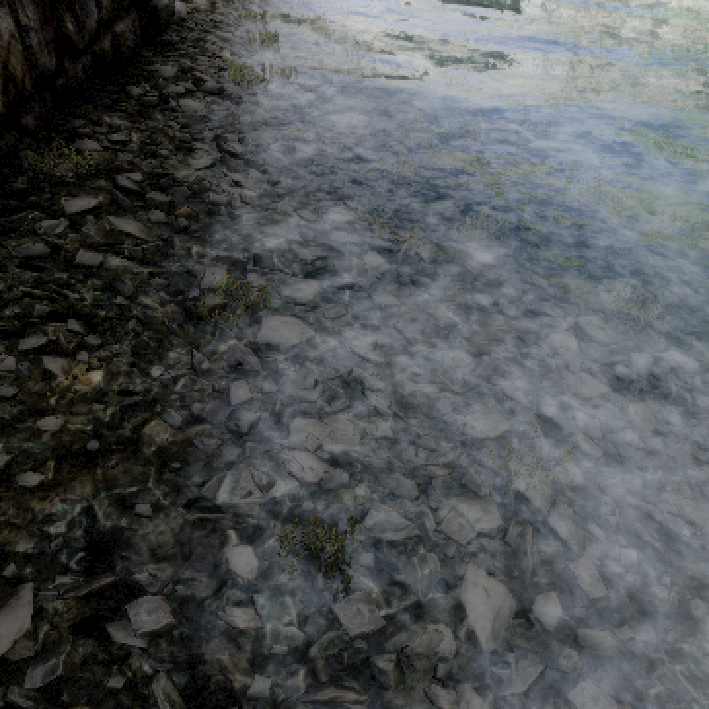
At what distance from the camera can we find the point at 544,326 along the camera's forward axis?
391cm

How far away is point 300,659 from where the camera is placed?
1.94m

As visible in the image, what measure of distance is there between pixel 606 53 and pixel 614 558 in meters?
11.8

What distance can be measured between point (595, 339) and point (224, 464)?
2.49 meters

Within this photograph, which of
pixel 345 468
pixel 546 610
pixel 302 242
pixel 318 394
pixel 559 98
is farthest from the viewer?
pixel 559 98

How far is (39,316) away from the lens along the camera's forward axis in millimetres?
2950

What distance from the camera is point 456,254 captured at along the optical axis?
4.45 metres

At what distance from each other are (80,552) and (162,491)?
0.35m

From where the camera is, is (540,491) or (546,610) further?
(540,491)

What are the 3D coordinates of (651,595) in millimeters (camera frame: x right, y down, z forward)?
(1195, 968, 2414)

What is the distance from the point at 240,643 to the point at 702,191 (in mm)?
6730

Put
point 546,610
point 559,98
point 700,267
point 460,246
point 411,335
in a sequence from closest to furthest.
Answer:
point 546,610
point 411,335
point 460,246
point 700,267
point 559,98

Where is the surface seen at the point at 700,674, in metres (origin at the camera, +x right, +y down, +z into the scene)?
(1.26, 1.17, 2.17)

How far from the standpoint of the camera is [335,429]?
9.06ft

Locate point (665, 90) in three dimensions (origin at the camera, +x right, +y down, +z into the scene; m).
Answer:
(5.00, -4.21, 9.92)

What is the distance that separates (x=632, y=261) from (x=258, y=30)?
6.02 m

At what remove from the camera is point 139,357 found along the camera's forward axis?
113 inches

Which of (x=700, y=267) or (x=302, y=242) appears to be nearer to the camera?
(x=302, y=242)

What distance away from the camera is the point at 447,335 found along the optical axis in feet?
11.8

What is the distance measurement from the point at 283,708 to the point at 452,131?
20.3 ft

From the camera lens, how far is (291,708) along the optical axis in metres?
1.82

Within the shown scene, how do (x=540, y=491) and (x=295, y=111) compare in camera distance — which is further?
(x=295, y=111)

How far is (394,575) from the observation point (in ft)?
7.36
